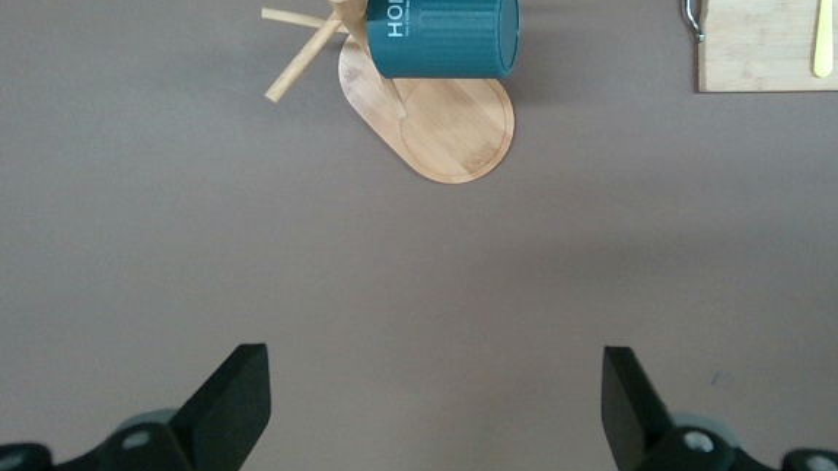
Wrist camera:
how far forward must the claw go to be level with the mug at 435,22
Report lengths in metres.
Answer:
Approx. 0.248 m
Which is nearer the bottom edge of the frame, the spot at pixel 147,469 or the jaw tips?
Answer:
The spot at pixel 147,469
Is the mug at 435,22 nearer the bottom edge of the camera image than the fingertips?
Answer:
No
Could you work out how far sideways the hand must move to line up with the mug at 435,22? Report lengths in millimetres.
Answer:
Left by 16 mm
